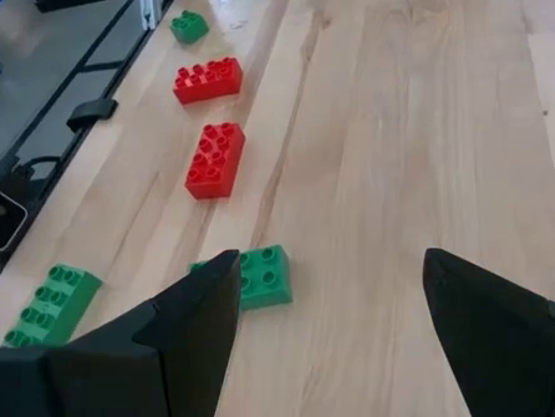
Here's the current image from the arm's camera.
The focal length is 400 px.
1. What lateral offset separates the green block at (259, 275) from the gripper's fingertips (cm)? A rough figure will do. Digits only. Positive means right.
-3
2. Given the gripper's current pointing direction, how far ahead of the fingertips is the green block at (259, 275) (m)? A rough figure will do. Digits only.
0.12
